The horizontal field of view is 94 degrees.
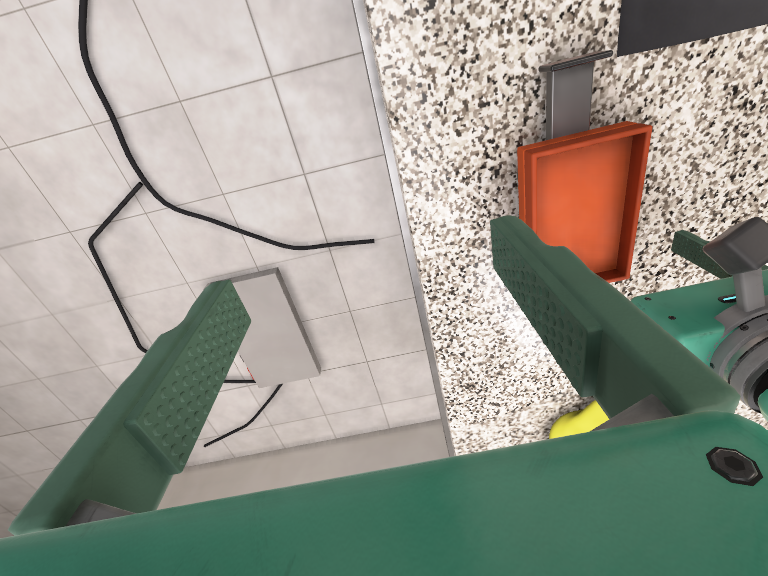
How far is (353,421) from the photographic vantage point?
75.36 inches

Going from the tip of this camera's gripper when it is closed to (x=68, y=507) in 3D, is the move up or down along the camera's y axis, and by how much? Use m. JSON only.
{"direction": "down", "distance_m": 0.048}

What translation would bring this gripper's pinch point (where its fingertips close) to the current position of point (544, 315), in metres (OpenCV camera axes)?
(0.053, 0.013, -0.047)

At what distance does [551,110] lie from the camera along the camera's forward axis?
317mm

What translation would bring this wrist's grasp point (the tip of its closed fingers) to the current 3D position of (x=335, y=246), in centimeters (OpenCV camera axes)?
(-18.1, -15.6, 124.6)

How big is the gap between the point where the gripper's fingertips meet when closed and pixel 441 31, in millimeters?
259

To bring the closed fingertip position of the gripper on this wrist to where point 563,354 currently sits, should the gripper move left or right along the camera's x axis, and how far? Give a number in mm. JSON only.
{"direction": "right", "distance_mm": 55}

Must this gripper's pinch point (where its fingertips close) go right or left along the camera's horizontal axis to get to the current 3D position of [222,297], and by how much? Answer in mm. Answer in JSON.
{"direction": "left", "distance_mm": 53}

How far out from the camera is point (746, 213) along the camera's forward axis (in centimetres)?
39.0

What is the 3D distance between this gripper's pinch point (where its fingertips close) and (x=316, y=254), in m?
1.292

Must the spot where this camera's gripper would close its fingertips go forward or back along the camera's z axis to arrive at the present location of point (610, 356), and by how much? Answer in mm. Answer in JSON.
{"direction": "back", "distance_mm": 70}

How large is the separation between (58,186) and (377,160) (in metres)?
1.102

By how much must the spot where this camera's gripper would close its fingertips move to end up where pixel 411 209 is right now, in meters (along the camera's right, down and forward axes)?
(0.037, -0.075, 0.223)

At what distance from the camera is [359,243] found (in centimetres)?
137.2

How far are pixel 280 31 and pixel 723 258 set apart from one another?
1.210 m

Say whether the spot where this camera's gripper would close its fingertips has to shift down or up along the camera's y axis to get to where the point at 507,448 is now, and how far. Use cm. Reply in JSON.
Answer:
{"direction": "down", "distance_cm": 2.7}

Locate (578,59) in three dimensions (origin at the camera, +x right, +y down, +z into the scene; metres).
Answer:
(0.156, -0.183, 0.286)

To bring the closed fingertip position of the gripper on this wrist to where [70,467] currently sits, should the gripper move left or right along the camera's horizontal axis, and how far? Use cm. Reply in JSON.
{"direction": "left", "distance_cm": 5.8}

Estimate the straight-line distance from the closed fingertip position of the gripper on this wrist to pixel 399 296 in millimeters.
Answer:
1380

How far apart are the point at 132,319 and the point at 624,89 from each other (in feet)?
5.857
